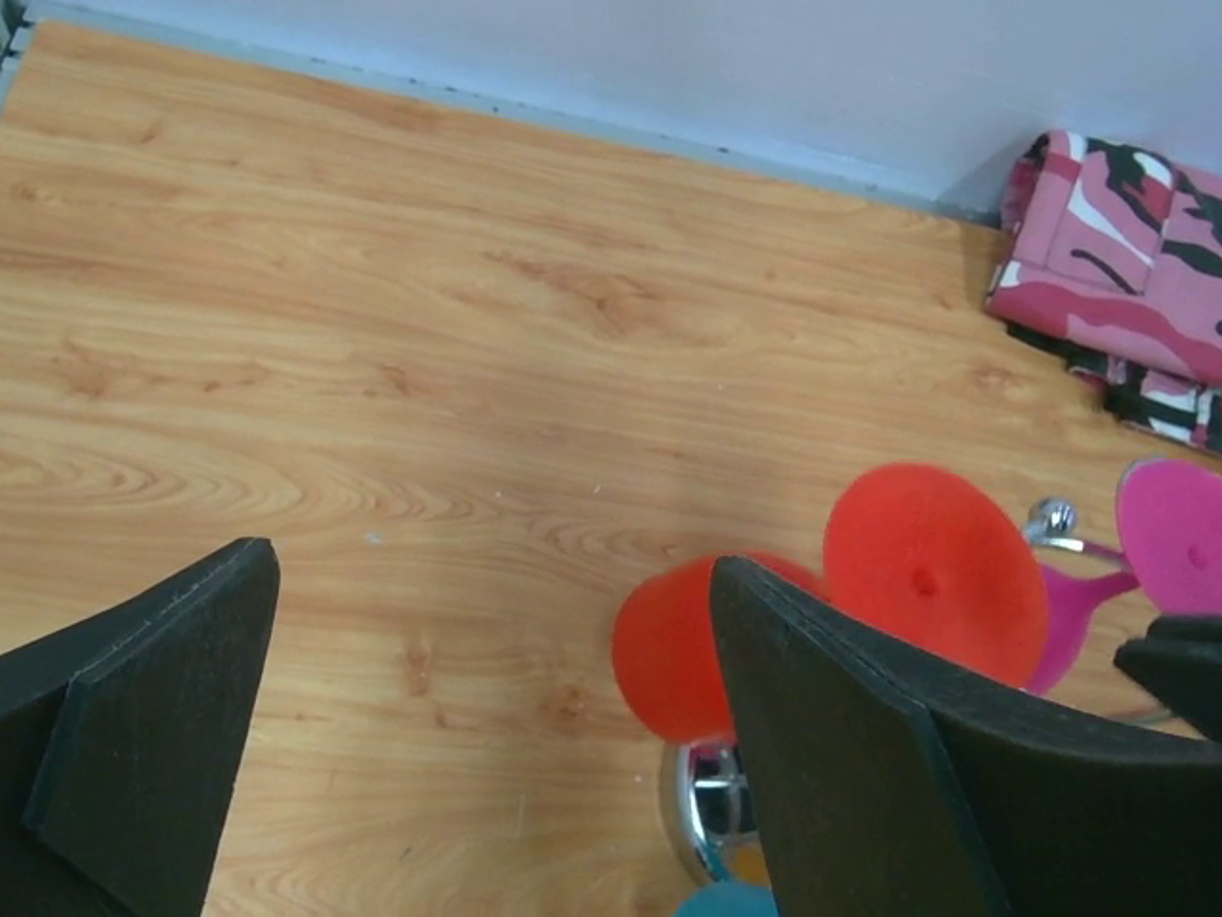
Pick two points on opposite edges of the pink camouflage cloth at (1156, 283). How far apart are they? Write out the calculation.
True size ≈ 20.0 cm
Edges: (1111, 410), (1196, 171)
Size in pixels = √((1196 − 1111)² + (410 − 171)²) = 254 px
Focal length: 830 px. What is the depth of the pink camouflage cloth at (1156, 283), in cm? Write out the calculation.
Depth = focal length × true size / size in pixels = 830 × 20.0 / 254 = 65.4 cm
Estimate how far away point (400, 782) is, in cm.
43.6
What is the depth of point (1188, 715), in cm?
23.6
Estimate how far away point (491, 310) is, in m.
0.560
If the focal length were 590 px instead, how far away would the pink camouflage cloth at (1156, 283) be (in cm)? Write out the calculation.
Depth = focal length × true size / size in pixels = 590 × 20.0 / 254 = 46.5 cm
